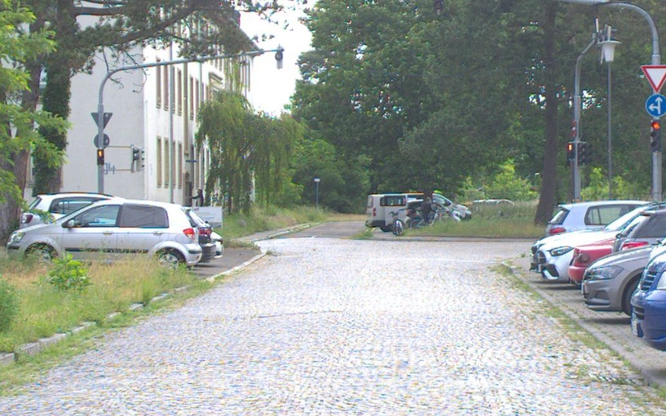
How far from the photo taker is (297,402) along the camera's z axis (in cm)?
1654

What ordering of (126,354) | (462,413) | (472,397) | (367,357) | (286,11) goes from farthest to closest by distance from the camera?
(286,11) → (126,354) → (367,357) → (472,397) → (462,413)

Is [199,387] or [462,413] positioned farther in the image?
[199,387]

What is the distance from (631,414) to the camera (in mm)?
16317

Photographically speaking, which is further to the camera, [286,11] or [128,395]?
[286,11]

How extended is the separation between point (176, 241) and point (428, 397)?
2562cm

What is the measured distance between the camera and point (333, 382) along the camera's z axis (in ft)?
60.4

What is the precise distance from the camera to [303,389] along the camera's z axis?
17.6 metres

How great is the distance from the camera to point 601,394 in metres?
18.2

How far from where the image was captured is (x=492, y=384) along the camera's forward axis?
731 inches

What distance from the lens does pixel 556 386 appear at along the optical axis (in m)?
18.6

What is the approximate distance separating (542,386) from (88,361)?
5.18 meters

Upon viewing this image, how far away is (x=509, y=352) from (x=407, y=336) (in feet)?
8.15

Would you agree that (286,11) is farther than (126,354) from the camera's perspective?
Yes

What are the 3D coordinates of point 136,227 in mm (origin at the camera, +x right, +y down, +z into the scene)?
(-3785, 387, 42511)

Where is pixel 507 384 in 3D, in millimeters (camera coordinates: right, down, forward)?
(1472, 1490, 18573)

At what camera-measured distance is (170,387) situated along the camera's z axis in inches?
713

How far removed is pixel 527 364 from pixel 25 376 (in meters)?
4.63

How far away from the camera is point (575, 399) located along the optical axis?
17.3m

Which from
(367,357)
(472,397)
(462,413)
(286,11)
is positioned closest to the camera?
(462,413)

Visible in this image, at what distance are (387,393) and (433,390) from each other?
503mm

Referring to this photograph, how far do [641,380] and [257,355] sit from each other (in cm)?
386

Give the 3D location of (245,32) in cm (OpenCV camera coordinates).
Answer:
(-258, -515, 6480)
